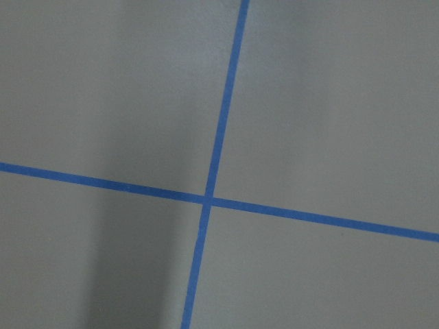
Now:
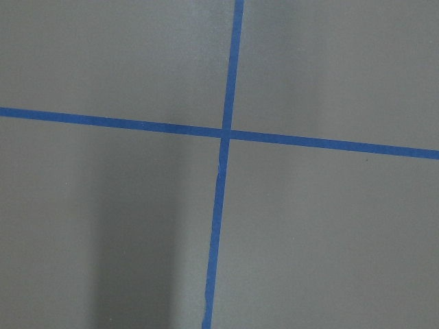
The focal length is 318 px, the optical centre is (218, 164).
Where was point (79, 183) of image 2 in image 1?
[63, 239]
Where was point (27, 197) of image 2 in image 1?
[12, 250]
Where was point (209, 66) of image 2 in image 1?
[196, 134]
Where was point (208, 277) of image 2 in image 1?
out of view
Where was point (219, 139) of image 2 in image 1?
[200, 205]
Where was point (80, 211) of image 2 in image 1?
[62, 267]
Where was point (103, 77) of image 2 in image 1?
[95, 139]
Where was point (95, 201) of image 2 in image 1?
[76, 257]
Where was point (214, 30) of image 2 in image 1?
[203, 101]
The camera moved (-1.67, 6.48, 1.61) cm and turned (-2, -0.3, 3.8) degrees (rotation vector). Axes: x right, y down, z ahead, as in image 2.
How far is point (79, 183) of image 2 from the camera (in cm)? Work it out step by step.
In image 1: (63, 239)
Lens distortion: small
Corrected for the turn = (63, 239) rotated by (2, 0.3, -3.8) degrees = (71, 237)
Shift in y = 237 - 183 = 54 px
Pixels from centre = 237 - 164 = 73 px
Depth = (focal length × move down - pixels from centre × move ahead) / shift = (318 × 6.48 - 73 × 1.61) / 54 = (2060.64 - 117.53) / 54 = 1943.11 / 54 = 36.0 cm
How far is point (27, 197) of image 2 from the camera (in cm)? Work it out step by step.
In image 1: (12, 250)
Lens distortion: small
Corrected for the turn = (12, 250) rotated by (2, 0.3, -3.8) degrees = (22, 251)
Shift in y = 251 - 197 = 54 px
Pixels from centre = 251 - 164 = 87 px
Depth = (focal length × move down - pixels from centre × move ahead) / shift = (318 × 6.48 - 87 × 1.61) / 54 = (2060.64 - 140.07) / 54 = 1920.57 / 54 = 35.6 cm
